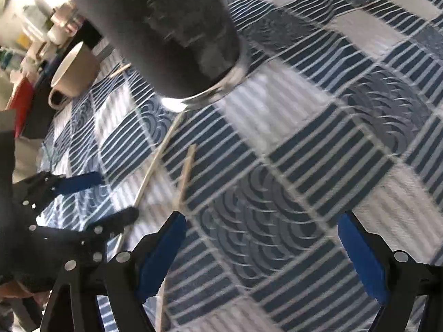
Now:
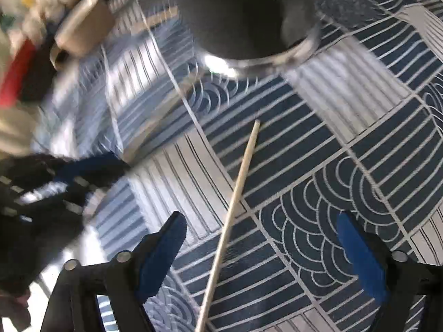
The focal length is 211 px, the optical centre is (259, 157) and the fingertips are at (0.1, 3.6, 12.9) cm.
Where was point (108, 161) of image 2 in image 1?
[93, 180]
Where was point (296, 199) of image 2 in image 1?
[224, 203]
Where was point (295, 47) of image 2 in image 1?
[223, 78]
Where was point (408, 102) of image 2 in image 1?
[326, 108]
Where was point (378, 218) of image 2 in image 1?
[297, 217]
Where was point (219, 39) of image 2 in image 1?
[158, 83]
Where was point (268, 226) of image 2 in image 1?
[202, 226]
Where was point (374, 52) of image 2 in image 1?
[297, 67]
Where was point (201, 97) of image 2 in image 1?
[157, 128]
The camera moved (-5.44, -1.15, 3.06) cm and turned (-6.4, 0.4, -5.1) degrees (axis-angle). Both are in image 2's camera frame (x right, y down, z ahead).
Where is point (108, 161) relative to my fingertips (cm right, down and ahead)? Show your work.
Match in image 1: (93, 180)
Lens distortion: too large to triangulate
Estimated depth ≈ 14.0 cm
Right of the camera ≈ -12.3 cm
Down from the camera ≈ 0.3 cm
From the fingertips = (right, down, depth) - fingertips = (-12.3, 0.3, 14.0) - (0.1, 3.6, 12.9) = (-12.4, -3.3, 1.1) cm
If I closed now, would that point be between the fingertips? no
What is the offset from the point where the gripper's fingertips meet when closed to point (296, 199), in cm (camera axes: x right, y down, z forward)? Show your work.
Match in image 1: (224, 203)
Lens distortion: small
Without the rotation = (224, 203) rotated by (6.4, -0.4, 5.1) degrees = (220, 176)
Shift in x = 220 - 296 = -76 px
Pixels from centre = 220 - 259 = -39 px
Depth = (focal length * move right - pixels from centre * move ahead) / shift = (211 * (-5.44) - (-39) * 3.06) / (-76) = (-1147.84 - (-119.34)) / (-76) = -1028.5 / (-76) = 13.5 cm
Right of the camera = (x - centre x) * depth / focal length = (296 - 259) * 13.5 / 211 = 2.4 cm
Down from the camera = (y - centre y) * depth / focal length = (199 - 157) * 13.5 / 211 = 2.7 cm
From the fingertips = (right, down, depth) - fingertips = (2.4, 2.7, 13.5) - (0.1, 3.6, 12.9) = (2.3, -0.9, 0.6) cm
If I closed now, would that point be between the fingertips? maybe
